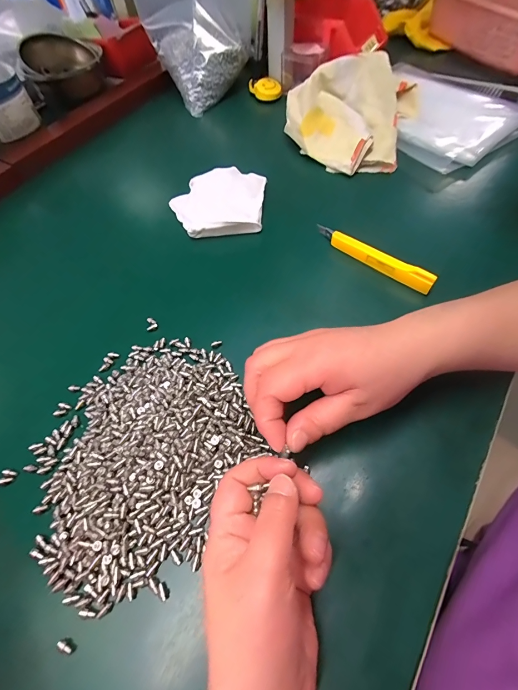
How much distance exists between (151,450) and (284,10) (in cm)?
61.3

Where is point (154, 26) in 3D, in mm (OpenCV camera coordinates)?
(-162, -494, 506)

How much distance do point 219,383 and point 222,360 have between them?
0.073ft

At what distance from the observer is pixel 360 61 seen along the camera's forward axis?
43.7 centimetres

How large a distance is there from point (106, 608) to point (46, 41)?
0.741m

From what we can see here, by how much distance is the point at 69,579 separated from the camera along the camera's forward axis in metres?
0.215

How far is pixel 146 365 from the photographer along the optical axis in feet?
0.961

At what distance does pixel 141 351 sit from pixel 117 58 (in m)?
0.554

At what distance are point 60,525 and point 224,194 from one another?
13.98 inches

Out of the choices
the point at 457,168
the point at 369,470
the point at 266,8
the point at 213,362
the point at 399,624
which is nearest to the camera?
the point at 399,624

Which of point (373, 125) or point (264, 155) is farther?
point (264, 155)

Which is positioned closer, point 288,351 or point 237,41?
point 288,351

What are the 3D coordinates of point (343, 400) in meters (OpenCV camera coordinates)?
(0.053, 0.035, 0.205)

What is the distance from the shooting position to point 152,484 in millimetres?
232

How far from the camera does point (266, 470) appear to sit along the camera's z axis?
0.201 m

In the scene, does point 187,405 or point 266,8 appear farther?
point 266,8

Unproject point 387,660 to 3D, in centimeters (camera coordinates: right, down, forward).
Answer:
(7.2, 17.8, 18.4)

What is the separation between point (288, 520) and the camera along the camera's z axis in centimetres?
17.1

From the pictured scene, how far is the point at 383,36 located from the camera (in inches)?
21.86

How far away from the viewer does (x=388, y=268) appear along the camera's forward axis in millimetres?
325

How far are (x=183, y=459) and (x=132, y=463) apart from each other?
38mm

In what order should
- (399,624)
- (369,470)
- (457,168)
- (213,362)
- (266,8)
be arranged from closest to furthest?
(399,624), (369,470), (213,362), (457,168), (266,8)

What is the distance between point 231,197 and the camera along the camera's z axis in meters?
0.381
